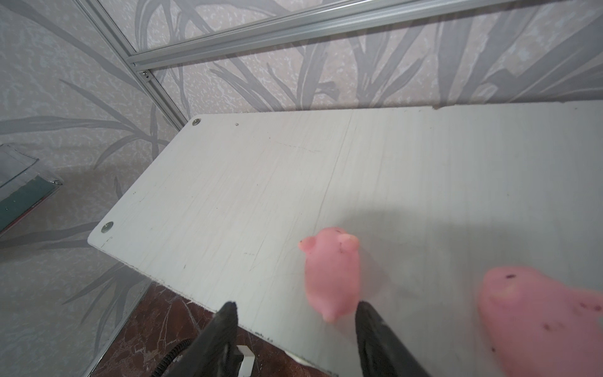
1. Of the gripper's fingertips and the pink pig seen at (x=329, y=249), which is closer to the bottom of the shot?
the gripper's fingertips
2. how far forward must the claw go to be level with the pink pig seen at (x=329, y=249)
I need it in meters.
0.027 m
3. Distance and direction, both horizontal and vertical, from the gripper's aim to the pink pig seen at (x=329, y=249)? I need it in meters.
right 0.021 m, up 0.010 m
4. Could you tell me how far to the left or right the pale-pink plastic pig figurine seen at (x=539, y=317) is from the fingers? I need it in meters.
right 0.089 m
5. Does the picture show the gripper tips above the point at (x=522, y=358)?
yes
